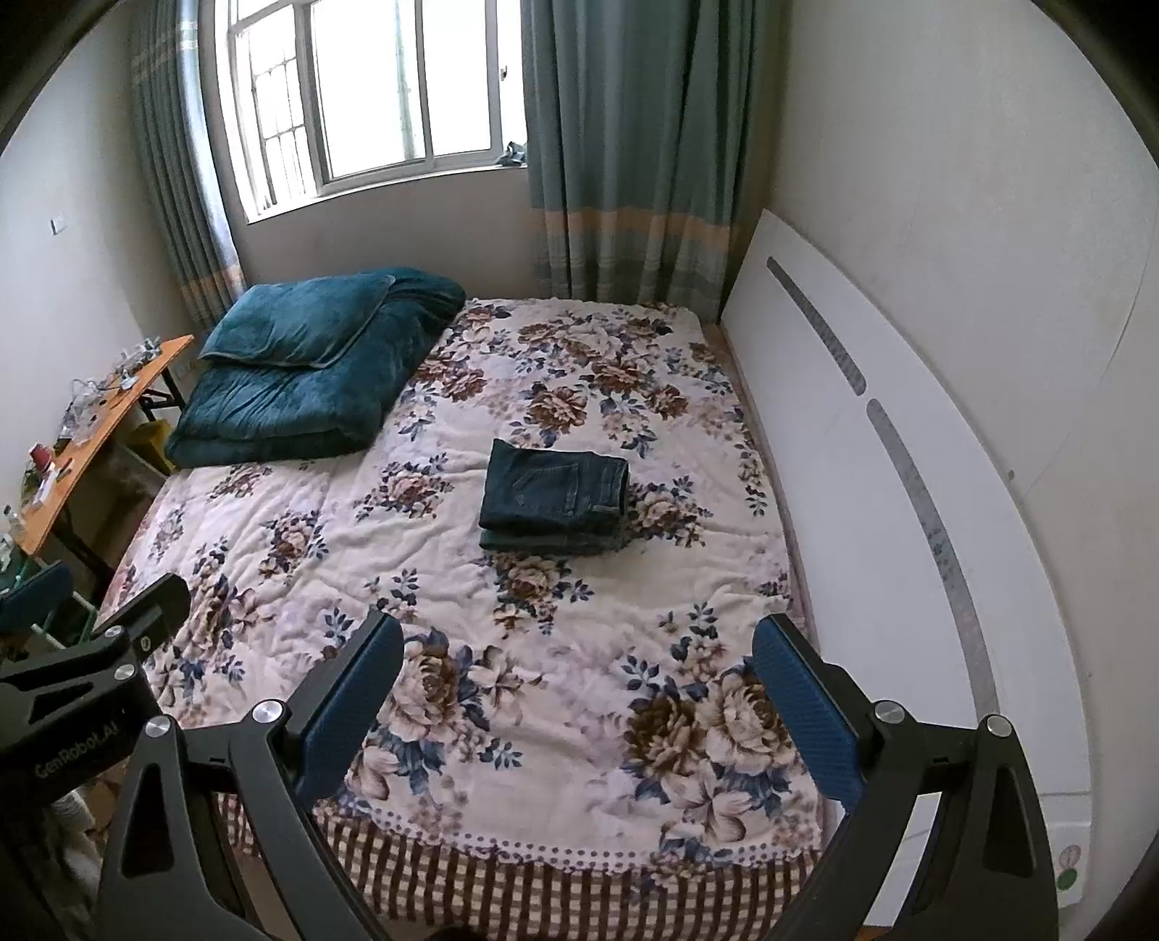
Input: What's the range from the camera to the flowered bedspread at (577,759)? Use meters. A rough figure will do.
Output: Looks like 0.60 meters.
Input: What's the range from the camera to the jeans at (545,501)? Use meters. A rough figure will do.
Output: Looks like 0.83 meters.
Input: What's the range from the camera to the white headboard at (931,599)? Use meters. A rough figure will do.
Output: Looks like 0.48 meters.
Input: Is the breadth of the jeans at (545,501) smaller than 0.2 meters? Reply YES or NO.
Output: NO.
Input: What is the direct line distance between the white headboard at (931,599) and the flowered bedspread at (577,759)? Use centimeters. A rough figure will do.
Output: It comes to 58 centimeters.
